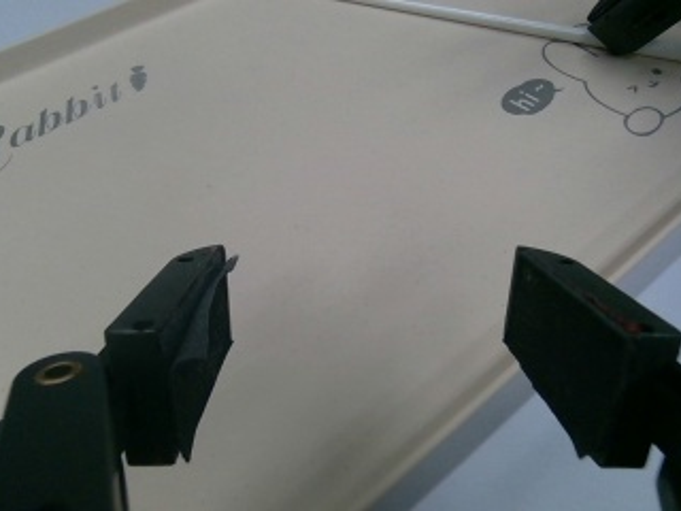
1. Please identify which of the surface at <271, 24> and the surface at <637, 209> is nearest the camera.
the surface at <637, 209>
2. Given the surface at <247, 352> and the surface at <579, 116>, return the one closer to the camera.
The surface at <247, 352> is the nearer one.
3. What distance separates the tray at <354, 160> from the camera, in millimetres? No need to be exact.
Maybe 200 mm.
4. What distance separates the surface at <660, 177> from the camera, in millimetres? No need to be exact.
Estimated at 194 mm.
5. Let me know the depth of the surface at <113, 24>. In millimetres, please. No need to be exact.
Somewhere near 246 mm.
